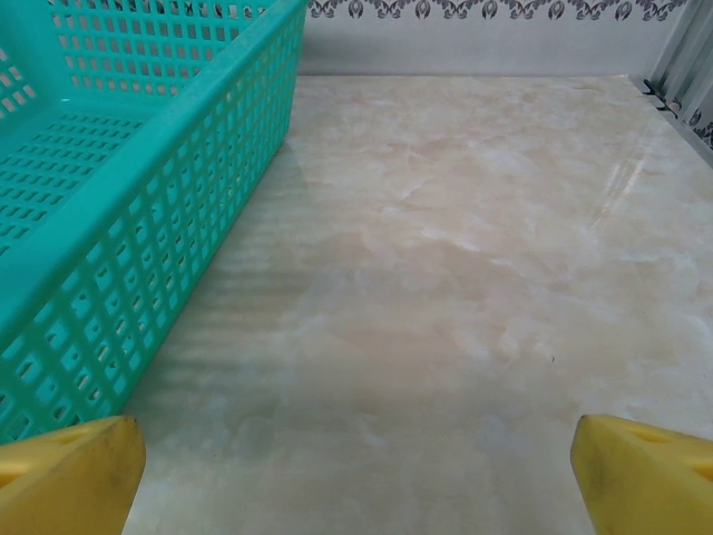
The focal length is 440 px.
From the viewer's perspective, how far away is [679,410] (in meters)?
0.180

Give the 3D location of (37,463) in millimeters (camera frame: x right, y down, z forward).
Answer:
(-52, 31, 71)

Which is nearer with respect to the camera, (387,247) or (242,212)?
(387,247)

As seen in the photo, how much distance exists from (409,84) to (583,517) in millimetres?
337

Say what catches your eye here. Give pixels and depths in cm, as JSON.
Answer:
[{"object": "teal basket", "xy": [166, 224], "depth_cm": 16.3}]

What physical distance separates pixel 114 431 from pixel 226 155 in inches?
5.74

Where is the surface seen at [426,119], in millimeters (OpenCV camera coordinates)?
(53, -117, 337)

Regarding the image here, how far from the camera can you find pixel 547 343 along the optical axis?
202mm

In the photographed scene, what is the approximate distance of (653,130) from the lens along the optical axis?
1.080ft

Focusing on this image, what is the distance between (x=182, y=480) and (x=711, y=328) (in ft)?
0.803

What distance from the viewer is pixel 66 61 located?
32.3cm

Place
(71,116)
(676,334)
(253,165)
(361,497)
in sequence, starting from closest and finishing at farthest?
(361,497), (676,334), (253,165), (71,116)

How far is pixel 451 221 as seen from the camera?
257mm

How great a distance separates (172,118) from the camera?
0.131m

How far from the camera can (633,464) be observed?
75 millimetres

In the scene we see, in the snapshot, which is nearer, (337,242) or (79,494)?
(79,494)

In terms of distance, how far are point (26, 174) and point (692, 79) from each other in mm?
544

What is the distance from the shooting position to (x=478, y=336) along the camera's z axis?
0.204 metres
